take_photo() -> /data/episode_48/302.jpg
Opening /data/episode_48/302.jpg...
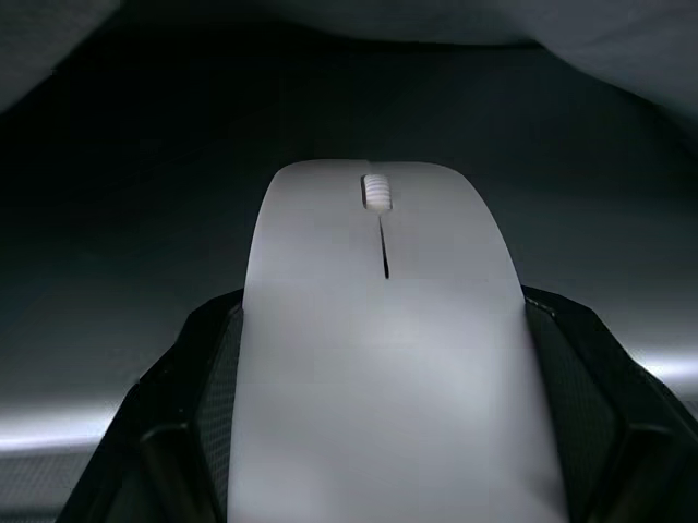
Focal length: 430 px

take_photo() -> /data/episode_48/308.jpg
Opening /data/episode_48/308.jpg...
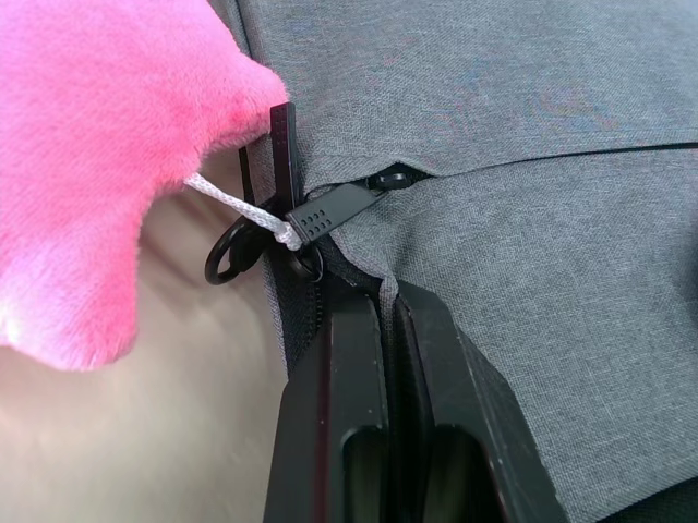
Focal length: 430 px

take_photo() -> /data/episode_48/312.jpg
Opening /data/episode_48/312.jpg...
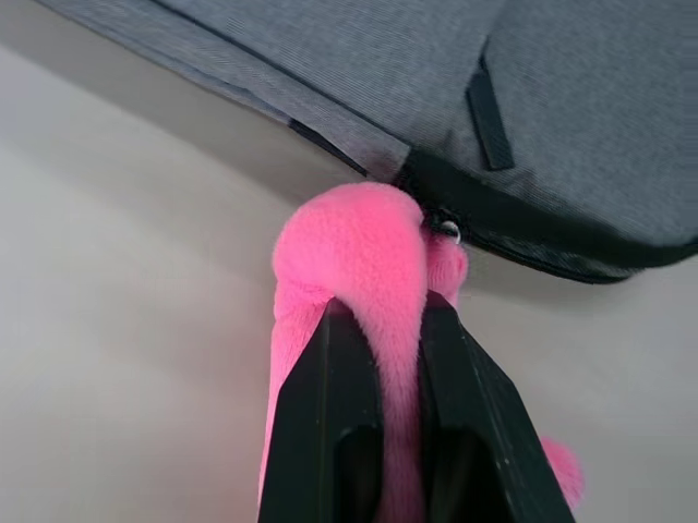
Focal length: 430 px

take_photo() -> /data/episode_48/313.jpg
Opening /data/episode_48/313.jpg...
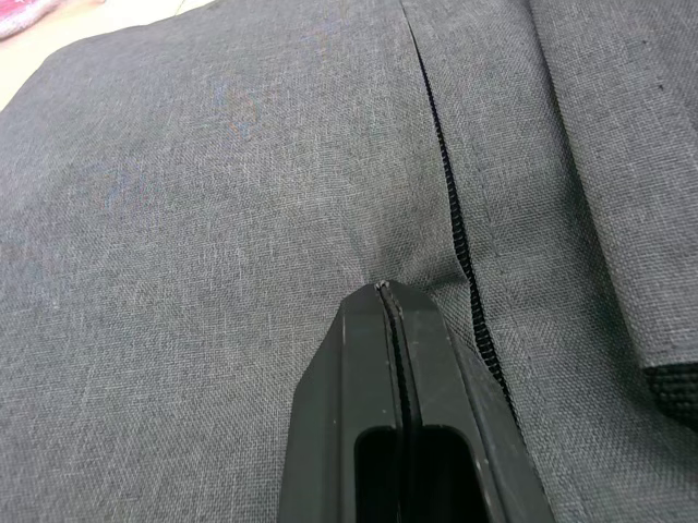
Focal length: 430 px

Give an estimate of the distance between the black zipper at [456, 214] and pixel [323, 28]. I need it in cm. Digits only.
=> 9.0
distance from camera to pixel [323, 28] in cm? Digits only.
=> 14.6
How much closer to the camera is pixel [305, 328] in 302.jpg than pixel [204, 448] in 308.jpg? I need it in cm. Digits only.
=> 2.6
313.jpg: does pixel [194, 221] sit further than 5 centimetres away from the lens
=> Yes
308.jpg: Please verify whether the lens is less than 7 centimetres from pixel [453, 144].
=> No
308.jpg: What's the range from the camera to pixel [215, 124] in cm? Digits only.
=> 9.0
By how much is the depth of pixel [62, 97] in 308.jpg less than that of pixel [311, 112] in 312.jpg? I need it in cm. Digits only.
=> 2.9
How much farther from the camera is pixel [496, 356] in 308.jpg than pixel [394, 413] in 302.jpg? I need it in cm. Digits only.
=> 2.1
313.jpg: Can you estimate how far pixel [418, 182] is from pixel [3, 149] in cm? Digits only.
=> 15.4
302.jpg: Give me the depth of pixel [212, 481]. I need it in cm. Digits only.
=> 6.2
